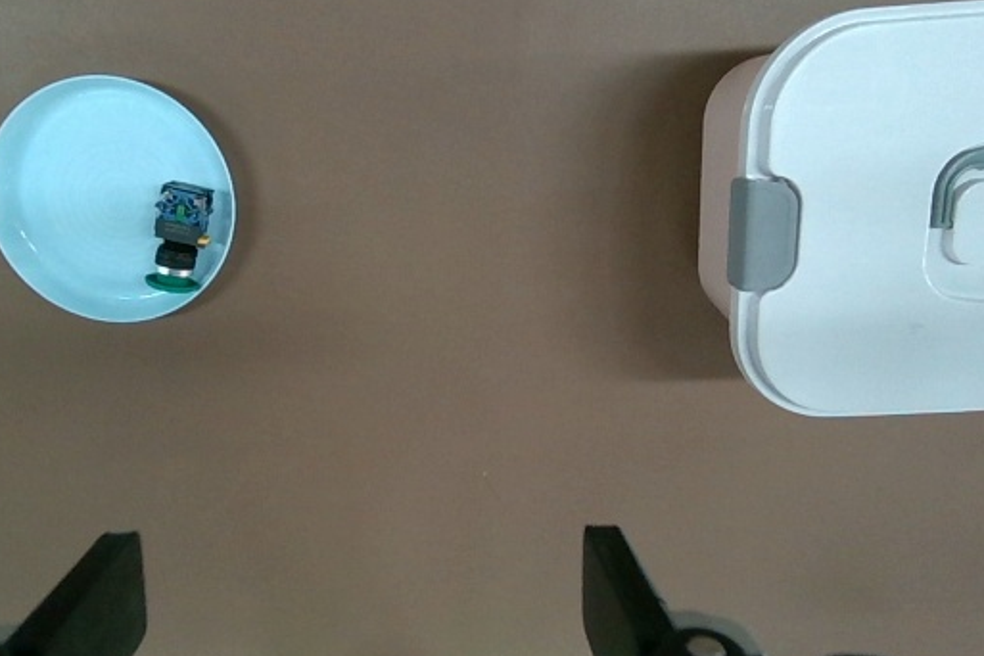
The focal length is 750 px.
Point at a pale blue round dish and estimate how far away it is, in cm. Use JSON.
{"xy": [87, 150], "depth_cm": 55.1}
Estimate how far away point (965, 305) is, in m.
0.419
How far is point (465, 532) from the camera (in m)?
0.634
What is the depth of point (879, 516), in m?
0.632
